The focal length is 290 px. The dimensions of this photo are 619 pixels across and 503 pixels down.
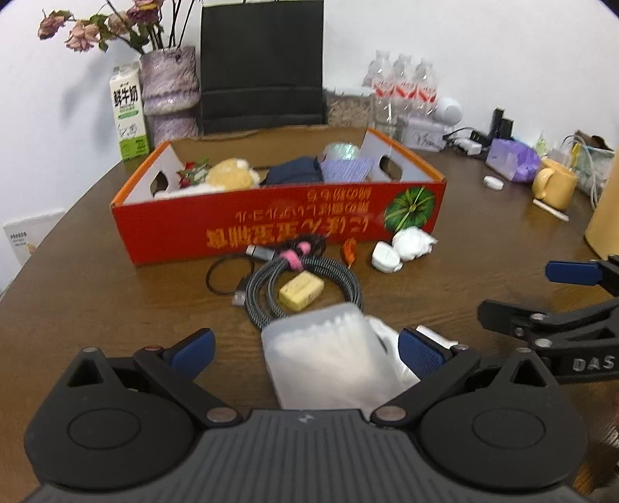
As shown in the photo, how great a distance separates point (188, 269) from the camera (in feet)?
0.866

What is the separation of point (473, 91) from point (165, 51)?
0.808 meters

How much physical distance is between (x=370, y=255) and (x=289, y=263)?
3.40 inches

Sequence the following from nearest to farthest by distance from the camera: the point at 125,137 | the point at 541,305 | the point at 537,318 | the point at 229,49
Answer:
the point at 537,318 < the point at 541,305 < the point at 229,49 < the point at 125,137

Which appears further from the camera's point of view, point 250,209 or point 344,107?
point 344,107

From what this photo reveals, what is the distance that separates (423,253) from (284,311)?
0.495 ft

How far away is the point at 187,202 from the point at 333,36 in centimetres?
60.6

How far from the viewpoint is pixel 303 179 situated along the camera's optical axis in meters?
0.315

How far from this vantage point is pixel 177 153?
407 mm

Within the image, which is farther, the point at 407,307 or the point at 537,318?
the point at 407,307

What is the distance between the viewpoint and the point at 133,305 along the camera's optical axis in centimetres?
22.4

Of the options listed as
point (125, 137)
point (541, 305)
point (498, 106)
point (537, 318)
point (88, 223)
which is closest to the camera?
point (537, 318)

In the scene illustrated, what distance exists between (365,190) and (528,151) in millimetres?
570

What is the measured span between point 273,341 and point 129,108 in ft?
2.130

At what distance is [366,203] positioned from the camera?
0.265m

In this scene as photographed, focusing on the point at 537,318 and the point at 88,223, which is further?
the point at 88,223

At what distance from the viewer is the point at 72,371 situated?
6.5 centimetres

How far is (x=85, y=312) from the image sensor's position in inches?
8.33

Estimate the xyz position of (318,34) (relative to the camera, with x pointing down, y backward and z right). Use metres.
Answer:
(-0.451, -0.452, 0.024)

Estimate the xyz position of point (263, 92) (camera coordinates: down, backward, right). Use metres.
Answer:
(-0.345, -0.526, -0.091)

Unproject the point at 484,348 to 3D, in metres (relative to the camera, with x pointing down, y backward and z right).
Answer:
(0.072, -0.193, 0.143)

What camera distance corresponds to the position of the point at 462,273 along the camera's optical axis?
0.867ft

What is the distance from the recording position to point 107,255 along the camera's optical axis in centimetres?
28.0
